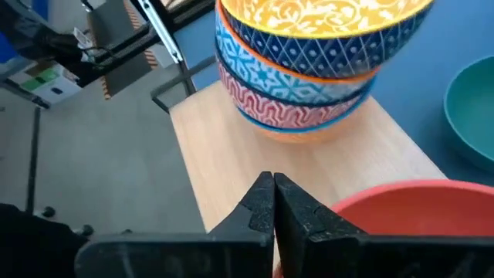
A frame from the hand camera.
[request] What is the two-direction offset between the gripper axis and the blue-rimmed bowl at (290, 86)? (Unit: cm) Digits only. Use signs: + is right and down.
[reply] [1.1, -3.6]
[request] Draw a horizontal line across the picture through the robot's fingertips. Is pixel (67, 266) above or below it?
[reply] below
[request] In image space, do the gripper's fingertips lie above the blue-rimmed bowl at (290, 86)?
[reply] no
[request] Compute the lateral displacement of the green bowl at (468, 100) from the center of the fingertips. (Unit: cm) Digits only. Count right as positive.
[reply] 26.9
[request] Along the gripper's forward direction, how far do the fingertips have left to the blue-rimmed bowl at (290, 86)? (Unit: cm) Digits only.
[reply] 4.0
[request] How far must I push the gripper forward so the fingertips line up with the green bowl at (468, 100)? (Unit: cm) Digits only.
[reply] 21.9
